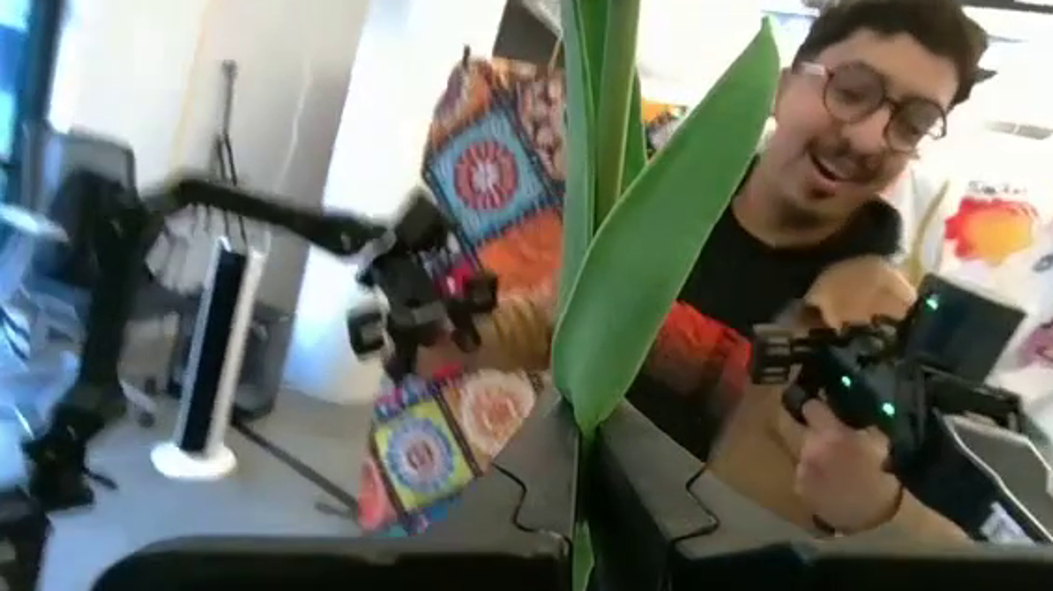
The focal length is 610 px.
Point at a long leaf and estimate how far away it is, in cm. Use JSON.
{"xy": [643, 250], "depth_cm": 9.4}
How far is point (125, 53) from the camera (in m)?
3.016
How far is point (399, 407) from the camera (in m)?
2.087
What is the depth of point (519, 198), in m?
1.881
